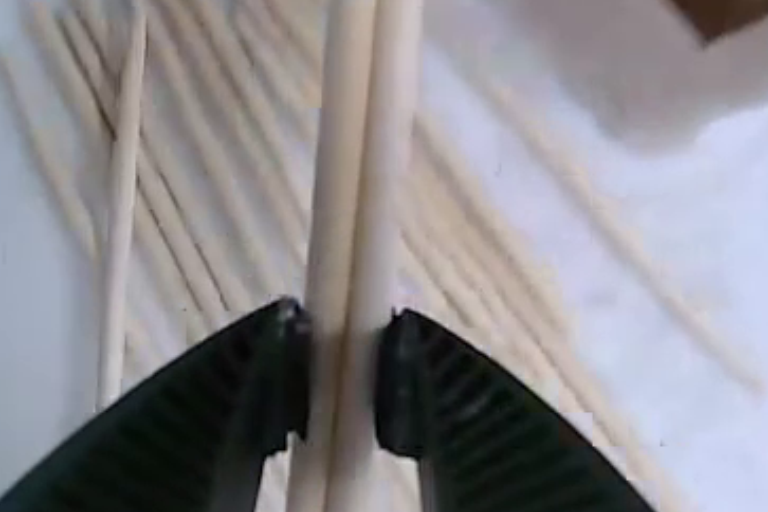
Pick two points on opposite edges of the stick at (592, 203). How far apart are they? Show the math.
True span: about 12.2 cm
Opposite edges: (488, 80), (753, 393)
Apparent span = sqrt((753 - 488)^2 + (393 - 80)^2) = 410 px
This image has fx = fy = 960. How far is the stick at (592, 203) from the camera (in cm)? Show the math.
Distance = focal length * true span / apparent span = 960 * 12.2 / 410 = 28.6 cm
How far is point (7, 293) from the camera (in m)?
0.237
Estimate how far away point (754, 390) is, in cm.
28.7
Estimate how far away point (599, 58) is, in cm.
27.3
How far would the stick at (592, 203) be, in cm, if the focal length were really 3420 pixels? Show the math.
Distance = focal length * true span / apparent span = 3420 * 12.2 / 410 = 101.8 cm
